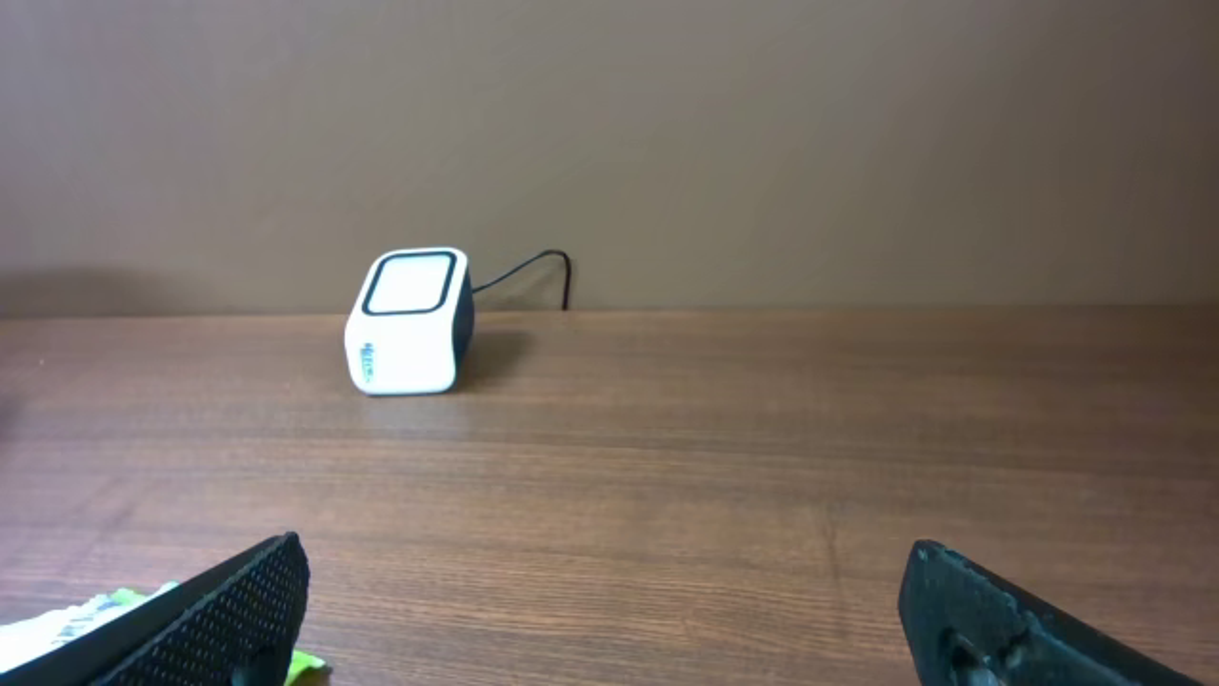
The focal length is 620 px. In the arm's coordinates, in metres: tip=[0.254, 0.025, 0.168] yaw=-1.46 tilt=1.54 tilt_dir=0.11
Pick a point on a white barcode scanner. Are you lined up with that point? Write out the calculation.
White barcode scanner: pixel (408, 332)
Spot straight below the gripper: below the image
Error right in the image ≈ -0.165 m
Error up in the image ≈ 0.365 m
Image right, in the arm's axes = (cos(yaw), sin(yaw)) = (cos(-1.46), sin(-1.46)) = (0.111, -0.994)
Image up, in the arm's axes = (-sin(yaw), cos(yaw)) = (0.994, 0.111)
Move = error right × image right + error up × image up = -0.165 × (0.111, -0.994) + 0.365 × (0.994, 0.111) = (0.344, 0.205) m
Target = tip + move = (0.254, 0.025) + (0.344, 0.205) = (0.598, 0.230) m
Distance to move = √(0.344² + 0.205²) = 0.400 m
Lined up (within 0.02 m)? 0.400 ≥ 0.02, so no
